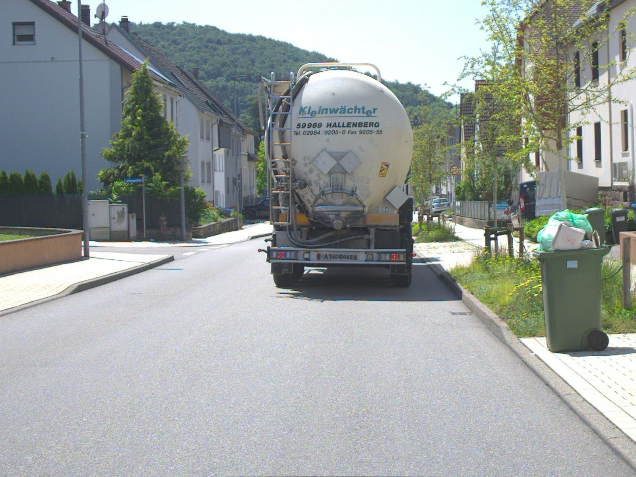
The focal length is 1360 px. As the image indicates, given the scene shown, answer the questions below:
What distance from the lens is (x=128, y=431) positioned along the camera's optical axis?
920 centimetres

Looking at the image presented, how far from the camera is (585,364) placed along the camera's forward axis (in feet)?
41.7

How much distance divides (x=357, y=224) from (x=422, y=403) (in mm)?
11946

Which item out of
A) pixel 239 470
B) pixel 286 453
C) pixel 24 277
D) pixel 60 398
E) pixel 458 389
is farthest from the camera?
pixel 24 277

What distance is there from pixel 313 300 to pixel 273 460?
43.3ft

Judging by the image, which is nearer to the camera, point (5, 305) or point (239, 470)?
point (239, 470)

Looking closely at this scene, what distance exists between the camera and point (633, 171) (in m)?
42.1

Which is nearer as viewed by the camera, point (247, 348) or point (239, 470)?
point (239, 470)

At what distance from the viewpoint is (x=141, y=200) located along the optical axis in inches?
2005

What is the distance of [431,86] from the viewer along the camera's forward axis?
5084 cm

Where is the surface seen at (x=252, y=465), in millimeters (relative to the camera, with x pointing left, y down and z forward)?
(387, 1338, 8076)

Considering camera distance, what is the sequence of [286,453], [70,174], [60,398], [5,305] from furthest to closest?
[70,174] > [5,305] > [60,398] > [286,453]

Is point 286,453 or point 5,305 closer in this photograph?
point 286,453

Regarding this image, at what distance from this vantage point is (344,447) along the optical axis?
8688 millimetres

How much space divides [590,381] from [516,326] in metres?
4.38

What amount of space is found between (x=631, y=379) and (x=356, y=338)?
456cm

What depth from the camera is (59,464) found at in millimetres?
8053

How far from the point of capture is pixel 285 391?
1124 centimetres

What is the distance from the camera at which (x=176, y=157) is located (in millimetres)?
52021

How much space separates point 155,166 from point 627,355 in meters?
40.0

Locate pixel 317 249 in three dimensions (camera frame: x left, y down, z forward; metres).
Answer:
(0.02, 0.18, 22.09)

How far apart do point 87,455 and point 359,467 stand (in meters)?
1.73

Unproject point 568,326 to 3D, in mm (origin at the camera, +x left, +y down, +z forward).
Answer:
(-2472, 867, 13459)
